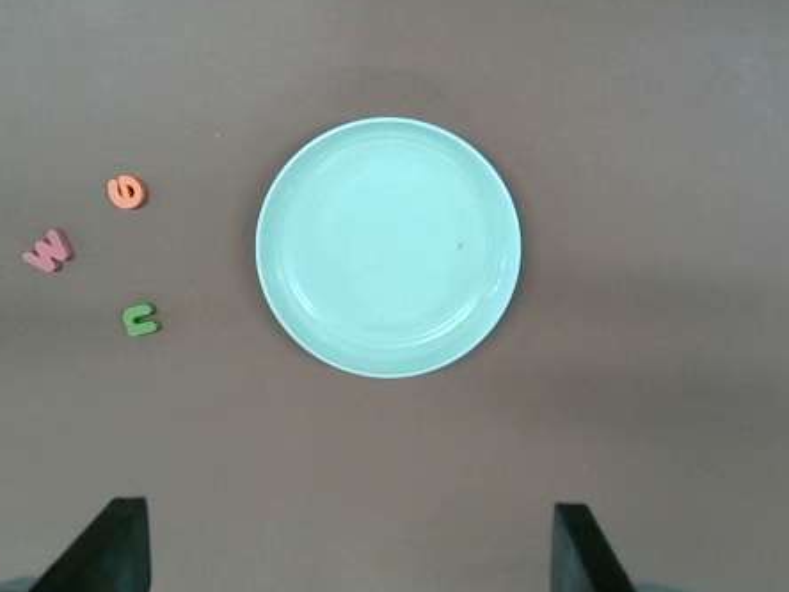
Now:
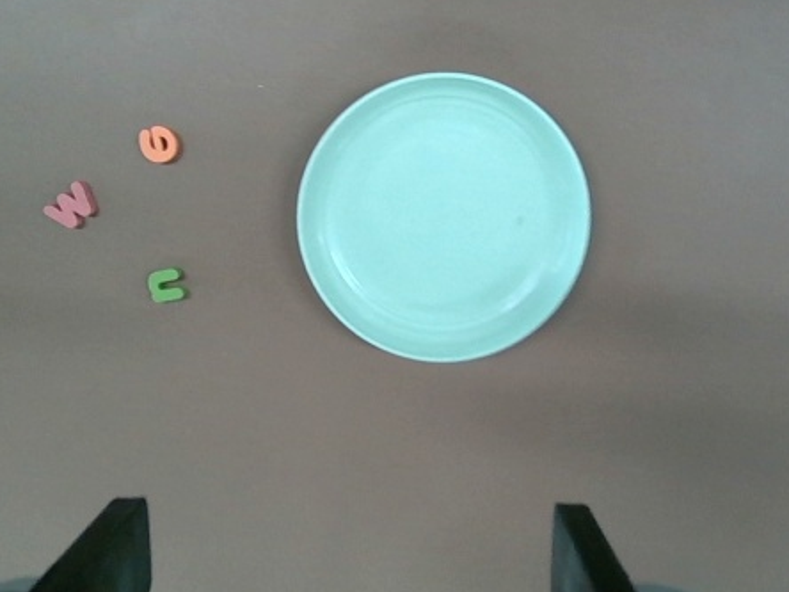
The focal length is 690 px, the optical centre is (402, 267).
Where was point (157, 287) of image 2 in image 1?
[131, 321]
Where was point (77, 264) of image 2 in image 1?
[56, 304]
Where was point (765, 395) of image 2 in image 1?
[692, 392]
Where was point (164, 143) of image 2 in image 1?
[131, 190]
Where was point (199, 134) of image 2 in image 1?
[163, 181]
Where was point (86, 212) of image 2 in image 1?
[62, 257]
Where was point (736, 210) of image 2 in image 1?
[655, 227]
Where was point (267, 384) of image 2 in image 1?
[238, 405]
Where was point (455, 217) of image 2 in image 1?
[401, 246]
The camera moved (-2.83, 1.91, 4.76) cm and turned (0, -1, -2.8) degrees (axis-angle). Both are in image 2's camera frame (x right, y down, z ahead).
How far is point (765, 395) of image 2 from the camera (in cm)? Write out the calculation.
Same point in image 1: (692, 392)
Lens distortion: small
Without the rotation = (692, 392) rotated by (0, 1, 2.8) degrees = (700, 407)
Disparity in x = 700 - 765 = -65 px
Pixels from centre = 700 - 402 = 298 px
Depth = (focal length × move right - pixels from centre × move ahead) / disparity = (690 × (-2.83) - 298 × 4.76) / (-65) = (-1952.7 - 1418.48) / (-65) = -3371.18 / (-65) = 51.9 cm
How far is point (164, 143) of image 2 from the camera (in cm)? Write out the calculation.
Same point in image 1: (131, 190)
Lens distortion: small
Without the rotation = (131, 190) rotated by (0, 1, 2.8) degrees = (149, 178)
Disparity in y = 178 - 143 = 35 px
Pixels from centre = 178 - 267 = -89 px
Depth = (focal length × move down - pixels from centre × move ahead) / disparity = (690 × 1.91 - (-89) × 4.76) / 35 = (1317.9 - (-423.64)) / 35 = 1741.54 / 35 = 49.8 cm
